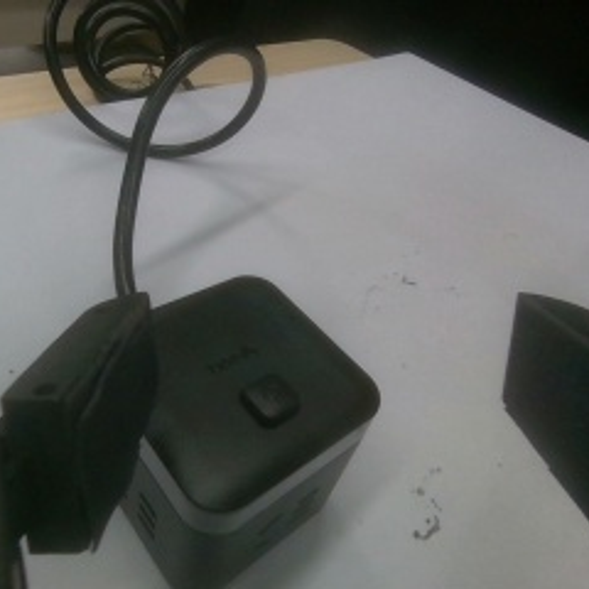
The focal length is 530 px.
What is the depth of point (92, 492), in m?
0.070
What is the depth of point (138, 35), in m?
0.407
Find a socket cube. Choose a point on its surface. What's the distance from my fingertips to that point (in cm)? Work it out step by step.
Where the fingertips would meet: pixel (325, 325), depth ~ 11.2 cm
Socket cube: pixel (249, 406), depth ~ 12.8 cm
Forward = object depth - fingertip depth = 12.8 - 11.2 = 1.6 cm
Right of the fingertips ~ -1.7 cm
Down from the fingertips ~ 2.0 cm
Straight-line distance = sqrt(forward**2 + right**2 + down**2) = sqrt(1.6**2 + (-1.7)**2 + 2.0**2) = 3.1 cm
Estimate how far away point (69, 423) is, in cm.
6.5
